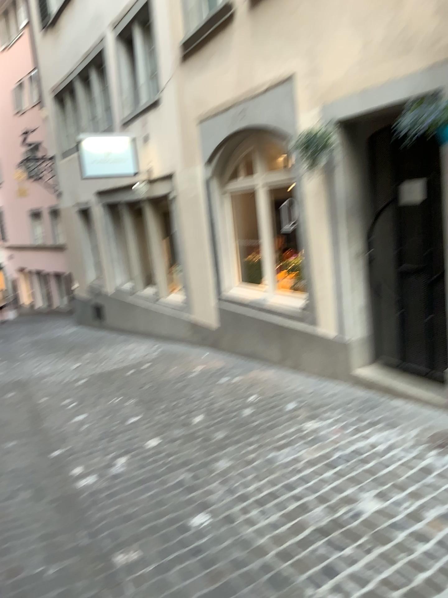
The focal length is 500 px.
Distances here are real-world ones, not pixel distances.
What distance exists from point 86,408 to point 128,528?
2.26m

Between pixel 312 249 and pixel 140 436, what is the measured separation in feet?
7.08

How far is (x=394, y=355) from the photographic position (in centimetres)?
411

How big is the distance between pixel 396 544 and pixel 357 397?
1.73 meters

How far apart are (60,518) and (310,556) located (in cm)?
148

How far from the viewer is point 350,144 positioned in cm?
395

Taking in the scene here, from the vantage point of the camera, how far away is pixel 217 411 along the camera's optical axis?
13.6 feet

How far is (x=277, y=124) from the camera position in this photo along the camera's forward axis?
459 centimetres

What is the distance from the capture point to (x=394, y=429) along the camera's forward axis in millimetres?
3189

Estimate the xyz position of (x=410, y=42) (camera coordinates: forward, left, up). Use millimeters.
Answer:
(3098, -1162, 1594)

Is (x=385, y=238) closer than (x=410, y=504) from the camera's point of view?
No

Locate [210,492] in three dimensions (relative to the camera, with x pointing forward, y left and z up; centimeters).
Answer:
(285, 9, -112)

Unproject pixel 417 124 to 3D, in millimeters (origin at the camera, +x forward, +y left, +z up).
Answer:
(3350, -1304, 1172)

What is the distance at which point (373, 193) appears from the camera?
3914mm

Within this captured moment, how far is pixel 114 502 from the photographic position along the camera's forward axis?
2.94 m

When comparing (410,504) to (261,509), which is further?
(261,509)

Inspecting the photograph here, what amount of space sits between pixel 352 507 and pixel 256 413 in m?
1.50

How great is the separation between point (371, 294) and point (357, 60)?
5.87 feet

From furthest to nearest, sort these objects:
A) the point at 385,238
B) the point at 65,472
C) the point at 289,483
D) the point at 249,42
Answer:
the point at 249,42 > the point at 385,238 > the point at 65,472 > the point at 289,483

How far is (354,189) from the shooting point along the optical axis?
3965 millimetres

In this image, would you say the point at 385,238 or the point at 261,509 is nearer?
the point at 261,509

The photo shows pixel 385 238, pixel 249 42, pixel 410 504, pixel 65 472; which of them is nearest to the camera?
pixel 410 504

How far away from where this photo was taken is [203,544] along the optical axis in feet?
7.87
